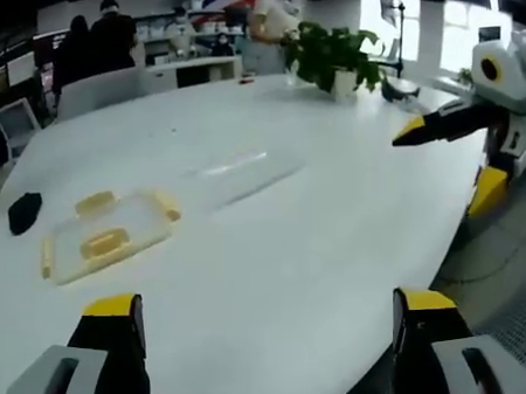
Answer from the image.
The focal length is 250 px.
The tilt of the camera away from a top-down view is 54 degrees.
